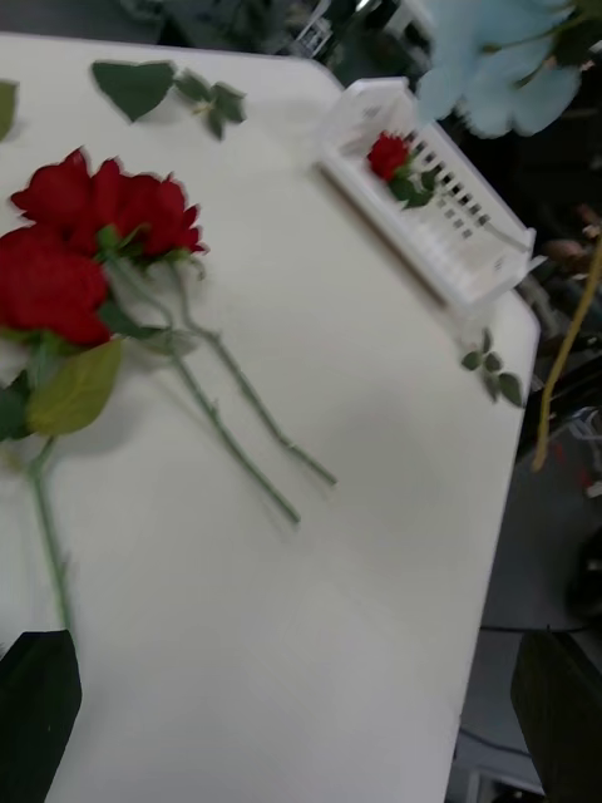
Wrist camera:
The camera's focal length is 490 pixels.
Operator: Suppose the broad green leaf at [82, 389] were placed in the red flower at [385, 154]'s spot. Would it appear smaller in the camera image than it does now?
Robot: yes
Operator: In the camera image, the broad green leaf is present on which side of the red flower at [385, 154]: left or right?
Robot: left
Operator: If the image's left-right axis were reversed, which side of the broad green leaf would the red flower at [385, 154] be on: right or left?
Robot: left
